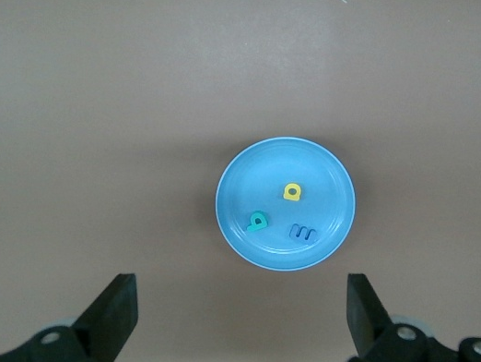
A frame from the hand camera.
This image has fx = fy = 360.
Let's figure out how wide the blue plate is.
approx. 19.6cm
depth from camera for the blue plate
approx. 51.5cm
